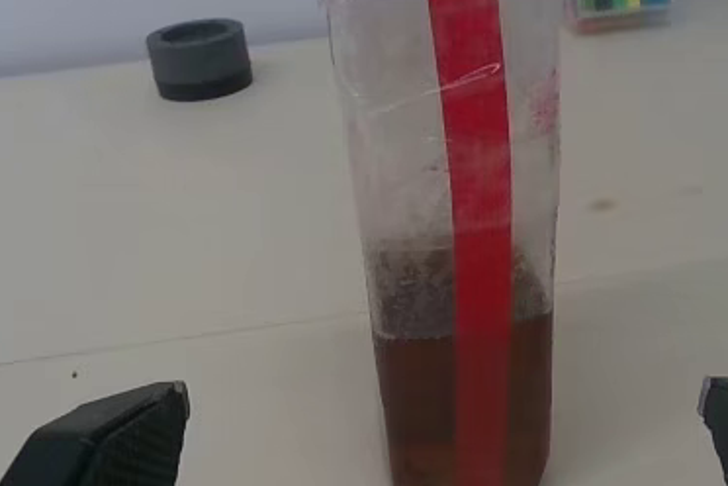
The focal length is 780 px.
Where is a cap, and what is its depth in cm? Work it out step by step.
Location: (200, 57)
Endpoints: (154, 70), (248, 51)
Size in the image = √((248 − 154)² + (70 − 51)²) = 96 px
Physical size ≈ 6.2 cm
Depth = focal length × physical size ÷ size in the image = 780 × 6.2 ÷ 96 = 50.4 cm
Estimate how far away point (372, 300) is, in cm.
17.6
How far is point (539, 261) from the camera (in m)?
0.168
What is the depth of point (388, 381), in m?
0.184
